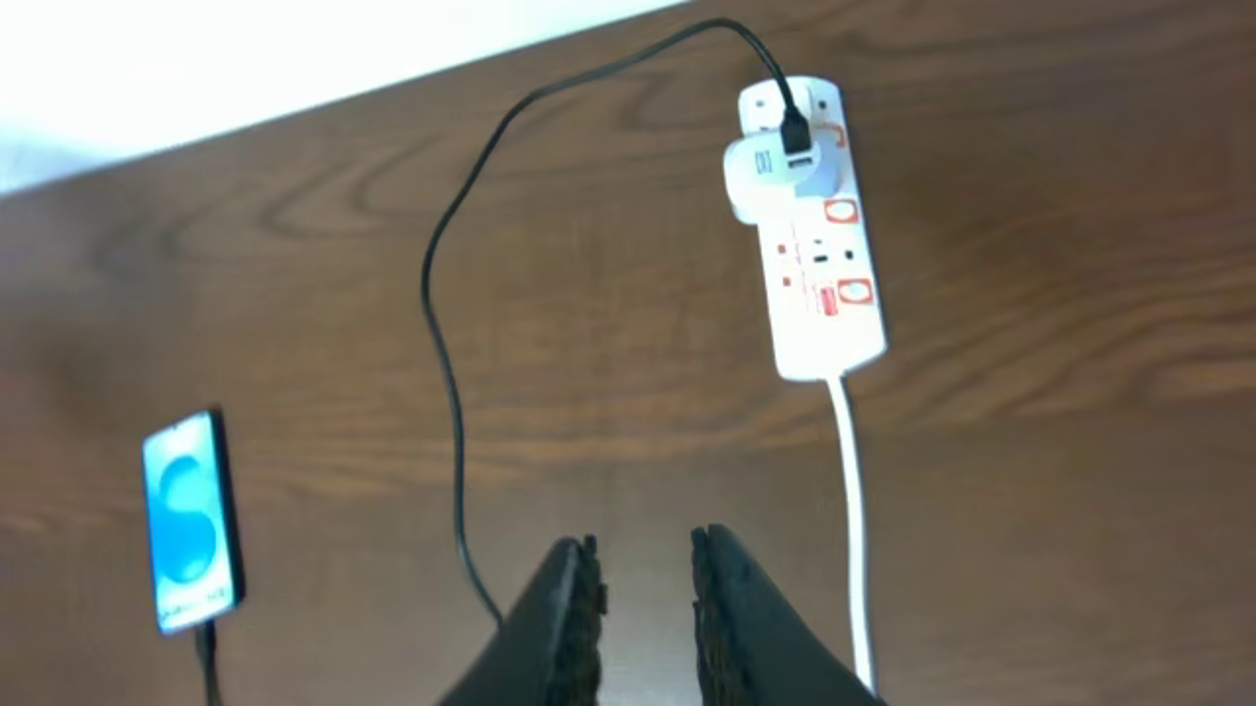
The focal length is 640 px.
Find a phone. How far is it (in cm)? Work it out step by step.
Pixel: (193, 542)
Opposite edges: (177, 423), (202, 619)
Apparent span = √((202 − 177)² + (619 − 423)²) = 198 px
True span ≈ 15.6 cm
Distance from the camera = focal length × true span ÷ apparent span = 640 × 15.6 ÷ 198 = 50.4 cm
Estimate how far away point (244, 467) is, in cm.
49.9
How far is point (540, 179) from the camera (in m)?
0.491
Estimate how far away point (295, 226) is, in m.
0.545
